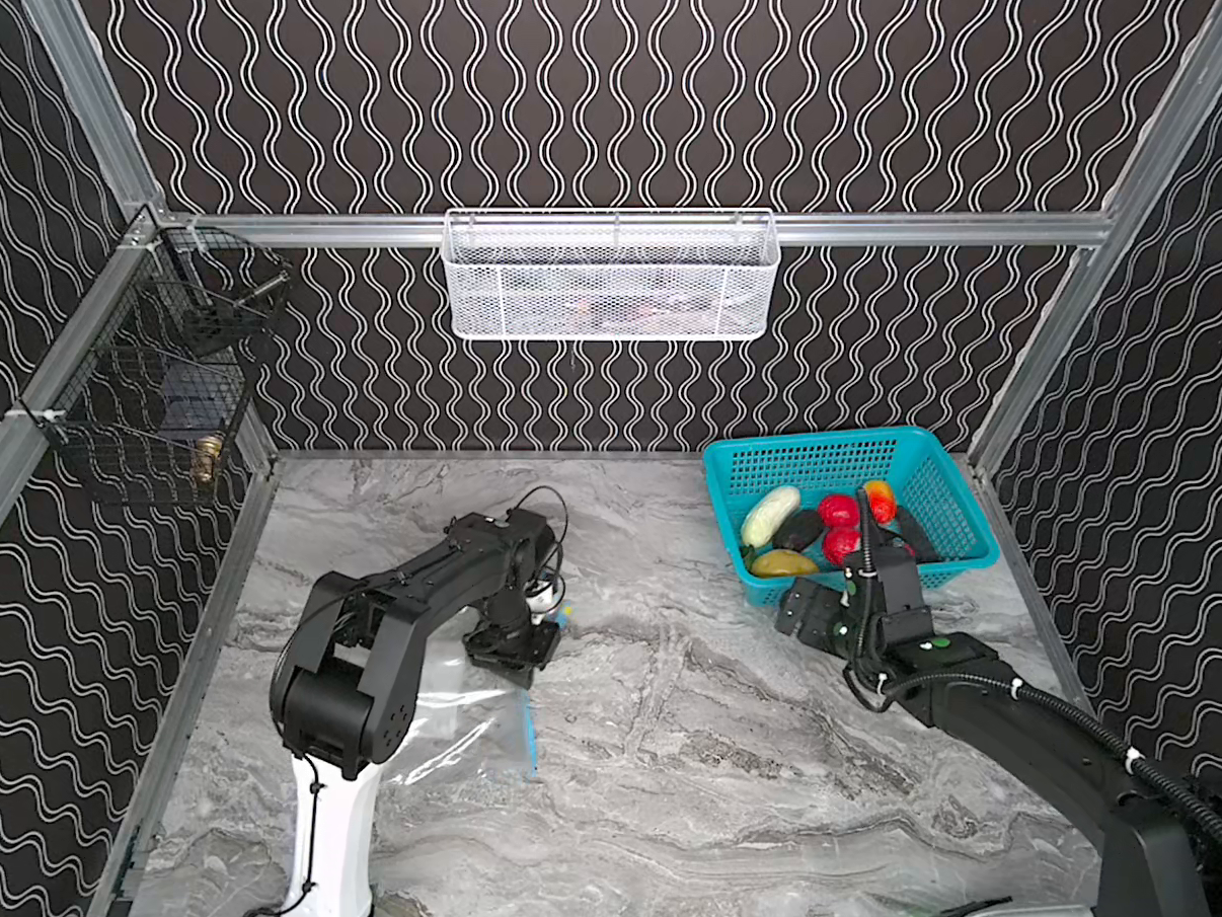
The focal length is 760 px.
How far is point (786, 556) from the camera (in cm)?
105.0
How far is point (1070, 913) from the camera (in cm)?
53.4
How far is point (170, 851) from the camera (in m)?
0.846
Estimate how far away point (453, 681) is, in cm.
97.6
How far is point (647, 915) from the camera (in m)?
0.807
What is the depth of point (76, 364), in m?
0.766
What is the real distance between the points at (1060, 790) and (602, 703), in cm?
53.9
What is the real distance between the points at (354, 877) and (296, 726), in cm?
16.9
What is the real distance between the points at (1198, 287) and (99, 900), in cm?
140.5
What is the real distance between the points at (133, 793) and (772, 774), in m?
0.786
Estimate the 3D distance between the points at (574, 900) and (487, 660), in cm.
27.7
